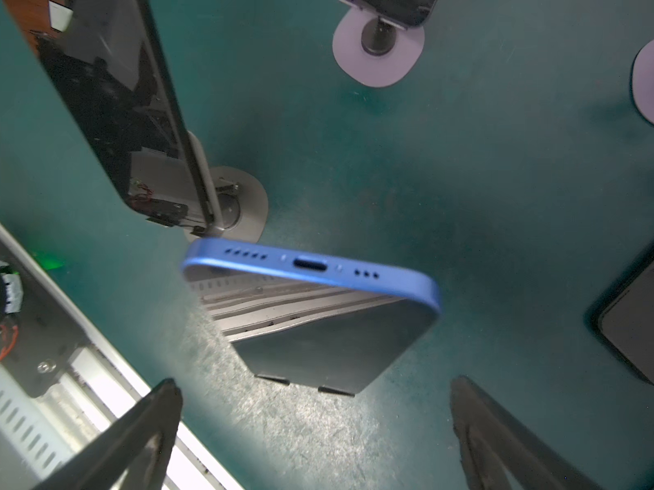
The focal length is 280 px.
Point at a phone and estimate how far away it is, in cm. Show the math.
Location: (319, 319)
Edges: (201, 302), (416, 339)
Apparent span = √((416 - 201)² + (339 - 302)²) = 218 px
Real span ≈ 6.6 cm
Depth = focal length × real span / apparent span = 280 × 6.6 / 218 = 8.5 cm
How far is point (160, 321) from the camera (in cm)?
26.6
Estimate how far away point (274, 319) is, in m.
0.086
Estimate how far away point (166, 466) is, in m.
0.091
